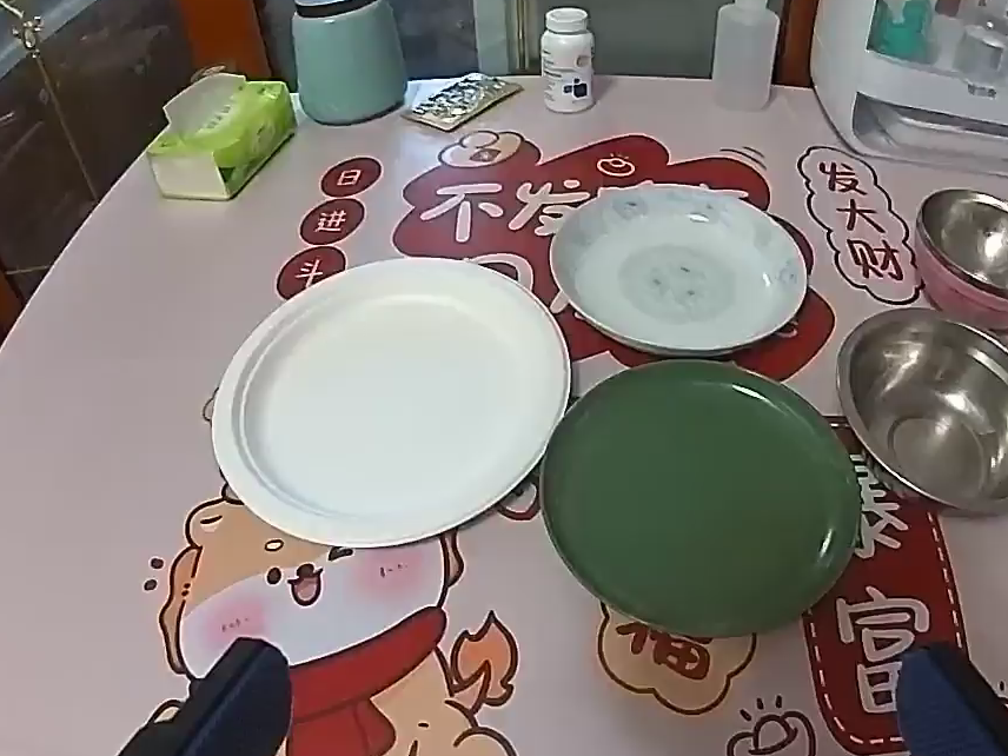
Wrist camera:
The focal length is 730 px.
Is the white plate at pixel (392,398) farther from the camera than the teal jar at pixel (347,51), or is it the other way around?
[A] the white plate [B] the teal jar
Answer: [B] the teal jar
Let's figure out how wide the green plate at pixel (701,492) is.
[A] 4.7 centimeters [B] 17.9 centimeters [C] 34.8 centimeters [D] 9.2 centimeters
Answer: [B] 17.9 centimeters
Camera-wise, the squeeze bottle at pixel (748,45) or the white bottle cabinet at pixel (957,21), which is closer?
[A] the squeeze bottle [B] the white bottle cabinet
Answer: [B] the white bottle cabinet
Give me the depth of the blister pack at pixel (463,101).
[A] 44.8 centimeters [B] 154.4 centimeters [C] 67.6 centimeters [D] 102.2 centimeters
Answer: [C] 67.6 centimeters
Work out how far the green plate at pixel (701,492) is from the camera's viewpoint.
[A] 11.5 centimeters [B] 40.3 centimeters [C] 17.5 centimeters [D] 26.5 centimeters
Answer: [B] 40.3 centimeters
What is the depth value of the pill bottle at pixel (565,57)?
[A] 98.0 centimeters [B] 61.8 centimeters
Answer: [B] 61.8 centimeters
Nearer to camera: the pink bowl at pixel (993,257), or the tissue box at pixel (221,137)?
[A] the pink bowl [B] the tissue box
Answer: [A] the pink bowl
